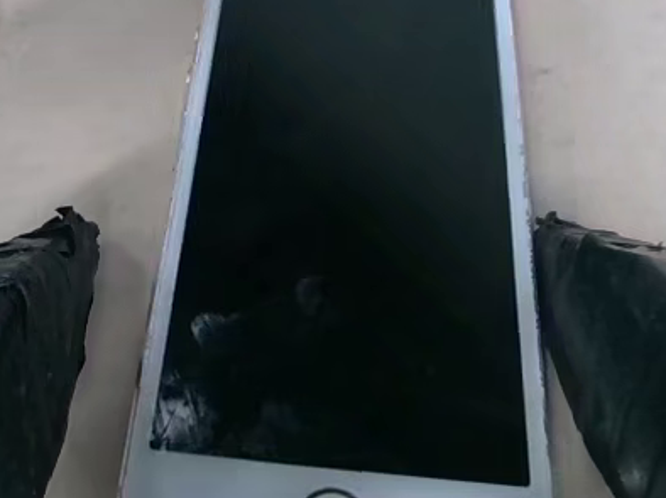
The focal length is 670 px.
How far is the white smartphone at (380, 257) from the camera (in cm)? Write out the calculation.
Actual size ≈ 5.3 cm
Edges: (163, 257), (531, 257)
Apparent size = 531 - 163 = 368 px
Depth = focal length × actual size / apparent size = 670 × 5.3 / 368 = 9.6 cm
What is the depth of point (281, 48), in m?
0.115
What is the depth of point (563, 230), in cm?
9.7
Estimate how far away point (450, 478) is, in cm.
8.2
